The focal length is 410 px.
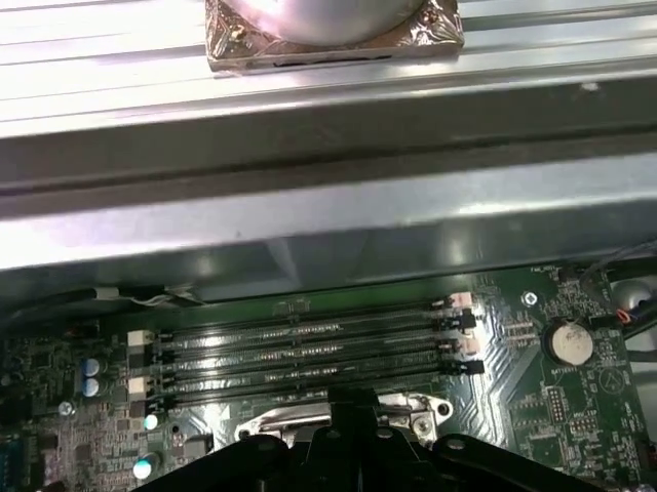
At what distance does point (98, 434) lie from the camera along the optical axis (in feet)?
0.626

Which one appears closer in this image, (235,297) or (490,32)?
(235,297)

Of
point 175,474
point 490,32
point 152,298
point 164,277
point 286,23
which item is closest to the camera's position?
point 175,474

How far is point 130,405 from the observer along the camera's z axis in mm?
177

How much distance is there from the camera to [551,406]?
0.196 metres

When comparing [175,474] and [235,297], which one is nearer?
[175,474]

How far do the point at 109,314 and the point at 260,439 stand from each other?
12.7 centimetres

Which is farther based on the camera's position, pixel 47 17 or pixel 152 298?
pixel 47 17

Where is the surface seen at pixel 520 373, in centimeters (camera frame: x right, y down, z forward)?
(9.5, 6.1, 19.9)

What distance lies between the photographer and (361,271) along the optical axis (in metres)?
0.166

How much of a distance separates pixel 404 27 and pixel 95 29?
20.1 centimetres

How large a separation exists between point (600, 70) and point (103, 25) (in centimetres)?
32.5

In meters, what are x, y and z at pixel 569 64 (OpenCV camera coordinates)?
(0.155, -0.120, 0.258)

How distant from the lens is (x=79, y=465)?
0.616 feet

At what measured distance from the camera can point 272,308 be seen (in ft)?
0.665

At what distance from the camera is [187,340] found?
198mm

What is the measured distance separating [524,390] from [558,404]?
1.8 cm

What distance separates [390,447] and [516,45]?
26.3 cm

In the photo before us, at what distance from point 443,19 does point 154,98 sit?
189mm

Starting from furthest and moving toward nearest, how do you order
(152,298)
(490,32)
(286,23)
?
1. (490,32)
2. (286,23)
3. (152,298)

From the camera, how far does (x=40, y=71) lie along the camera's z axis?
0.256 m

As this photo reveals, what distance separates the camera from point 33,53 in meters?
0.259

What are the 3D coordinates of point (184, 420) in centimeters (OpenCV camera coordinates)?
(-6.9, 8.1, 19.2)
